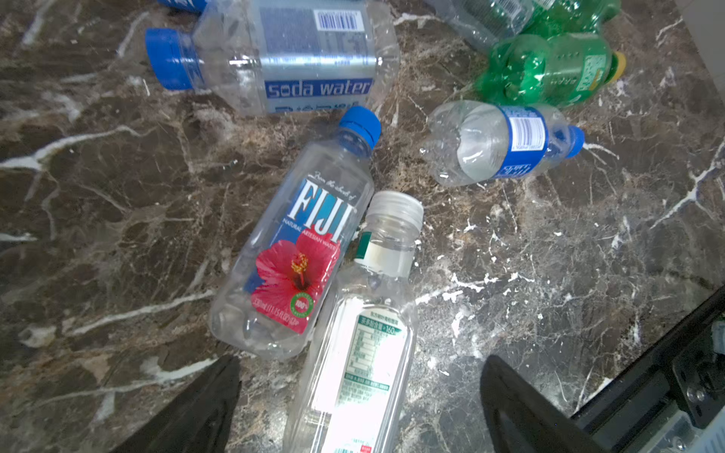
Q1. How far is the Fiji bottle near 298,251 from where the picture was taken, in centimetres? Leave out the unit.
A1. 14.3

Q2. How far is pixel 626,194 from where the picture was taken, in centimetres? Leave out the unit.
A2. 29.6

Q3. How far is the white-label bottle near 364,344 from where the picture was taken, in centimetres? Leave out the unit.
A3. 13.9

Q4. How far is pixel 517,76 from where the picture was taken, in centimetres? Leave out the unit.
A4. 21.8

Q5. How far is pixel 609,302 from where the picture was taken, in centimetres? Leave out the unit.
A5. 26.4

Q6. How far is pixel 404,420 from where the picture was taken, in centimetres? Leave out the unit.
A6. 19.6

